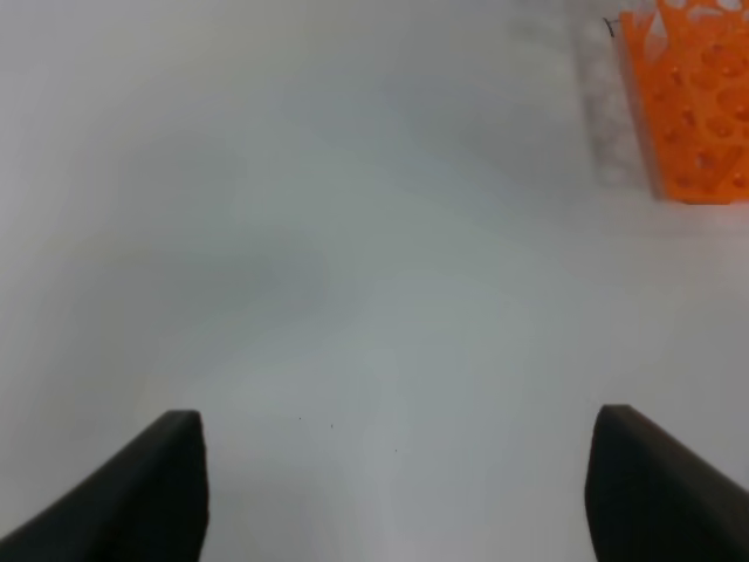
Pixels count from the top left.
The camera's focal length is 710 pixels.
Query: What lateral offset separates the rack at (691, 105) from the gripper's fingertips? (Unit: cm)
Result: Approximately 17.1 cm to the right.
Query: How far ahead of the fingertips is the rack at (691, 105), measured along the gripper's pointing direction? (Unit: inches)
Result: The rack at (691, 105): 11.9 in.
